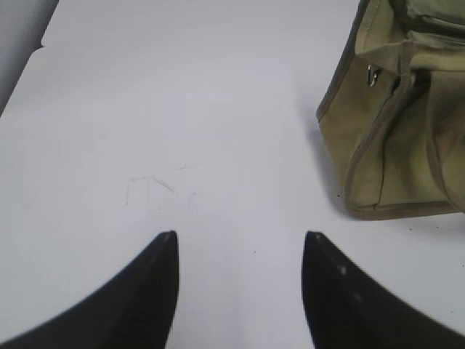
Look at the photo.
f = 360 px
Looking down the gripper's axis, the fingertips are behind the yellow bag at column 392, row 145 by 0.207 metres.
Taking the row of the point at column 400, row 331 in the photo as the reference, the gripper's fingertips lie above it.
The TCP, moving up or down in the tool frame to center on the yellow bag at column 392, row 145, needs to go 0.029 metres down.
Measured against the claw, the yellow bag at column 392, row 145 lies right.
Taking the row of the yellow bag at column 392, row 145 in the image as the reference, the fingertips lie below it.
